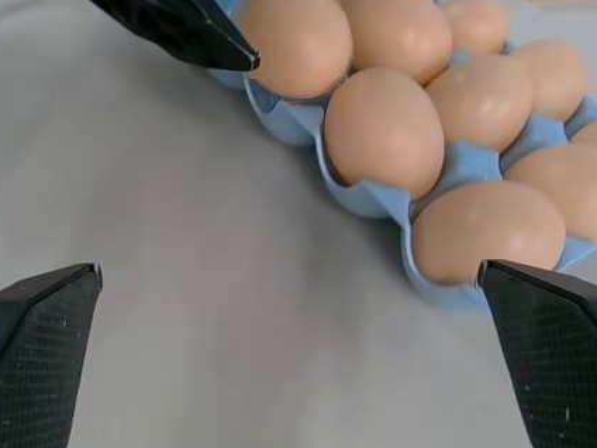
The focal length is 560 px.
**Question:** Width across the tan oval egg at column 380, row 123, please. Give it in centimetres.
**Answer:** 4

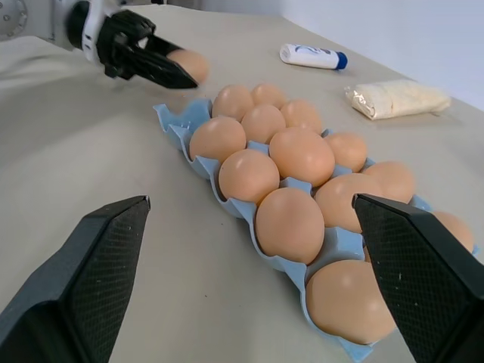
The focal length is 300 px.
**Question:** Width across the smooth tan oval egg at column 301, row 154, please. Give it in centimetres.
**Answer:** 5

